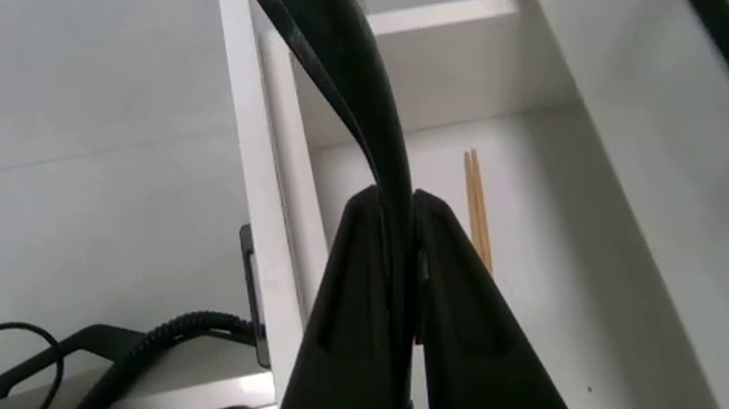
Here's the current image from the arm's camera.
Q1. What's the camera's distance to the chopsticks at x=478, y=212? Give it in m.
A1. Its depth is about 0.441 metres.

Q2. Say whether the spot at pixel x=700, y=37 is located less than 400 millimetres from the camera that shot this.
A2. Yes

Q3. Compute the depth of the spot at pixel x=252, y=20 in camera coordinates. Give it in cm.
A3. 31.3 centimetres or so.

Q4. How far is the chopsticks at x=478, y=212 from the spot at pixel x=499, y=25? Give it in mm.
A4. 156 millimetres

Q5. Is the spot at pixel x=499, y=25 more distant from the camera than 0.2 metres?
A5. Yes

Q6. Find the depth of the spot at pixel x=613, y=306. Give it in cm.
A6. Roughly 41.0 centimetres from the viewpoint.

